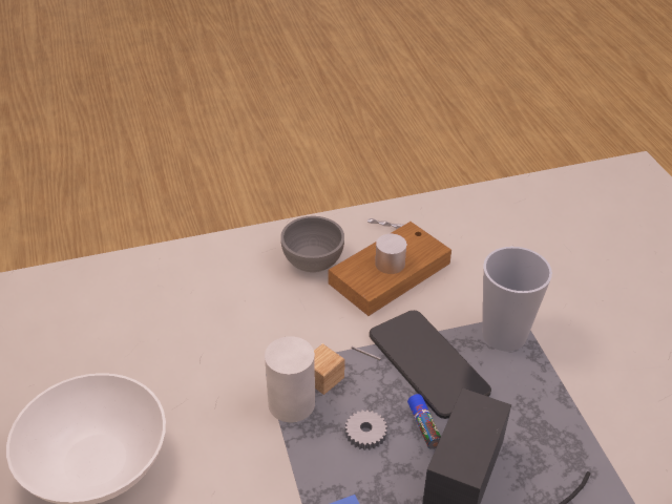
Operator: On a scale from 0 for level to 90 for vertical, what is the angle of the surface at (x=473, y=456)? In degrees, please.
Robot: 0°
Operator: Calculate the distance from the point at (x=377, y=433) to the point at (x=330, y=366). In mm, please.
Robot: 95 millimetres
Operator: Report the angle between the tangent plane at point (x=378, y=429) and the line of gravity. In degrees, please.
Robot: 89°
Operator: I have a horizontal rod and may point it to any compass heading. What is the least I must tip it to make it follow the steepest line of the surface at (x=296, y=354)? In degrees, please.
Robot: 0°
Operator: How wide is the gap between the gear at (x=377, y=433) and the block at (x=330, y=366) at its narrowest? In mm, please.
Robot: 48 millimetres
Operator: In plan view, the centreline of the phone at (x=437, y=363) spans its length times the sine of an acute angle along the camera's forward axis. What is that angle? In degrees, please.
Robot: 58°
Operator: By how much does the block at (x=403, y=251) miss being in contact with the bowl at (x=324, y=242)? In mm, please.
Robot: 8 millimetres
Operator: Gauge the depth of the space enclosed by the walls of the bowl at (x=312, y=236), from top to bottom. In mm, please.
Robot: 39 millimetres
